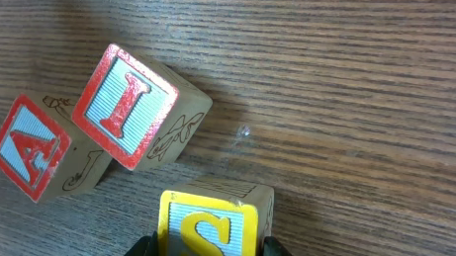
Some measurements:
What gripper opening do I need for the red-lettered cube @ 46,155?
About 4.2 centimeters

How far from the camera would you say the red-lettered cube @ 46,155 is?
About 11.0 centimeters

